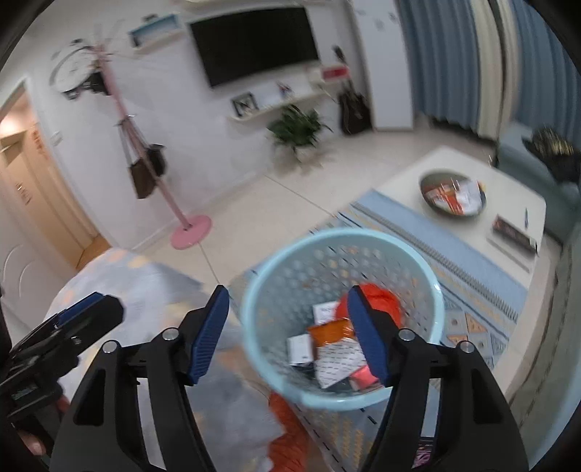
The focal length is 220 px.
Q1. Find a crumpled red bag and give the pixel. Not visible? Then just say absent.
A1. 388,301

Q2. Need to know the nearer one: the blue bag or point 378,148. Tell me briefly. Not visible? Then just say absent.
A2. absent

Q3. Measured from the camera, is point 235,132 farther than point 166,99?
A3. yes

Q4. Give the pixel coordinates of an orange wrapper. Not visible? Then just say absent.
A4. 328,332

